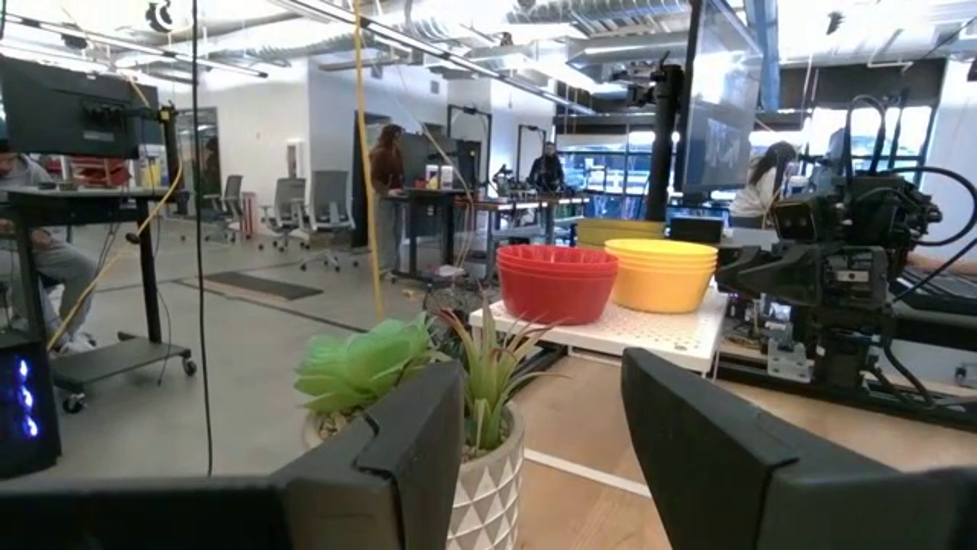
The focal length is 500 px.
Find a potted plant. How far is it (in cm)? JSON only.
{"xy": [490, 475], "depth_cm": 25.6}
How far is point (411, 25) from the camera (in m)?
4.666
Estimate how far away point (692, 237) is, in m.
1.066
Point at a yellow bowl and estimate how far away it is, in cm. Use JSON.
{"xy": [652, 291], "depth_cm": 50.0}
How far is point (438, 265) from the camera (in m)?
4.912
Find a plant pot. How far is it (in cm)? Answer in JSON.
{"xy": [483, 526], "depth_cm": 25.9}
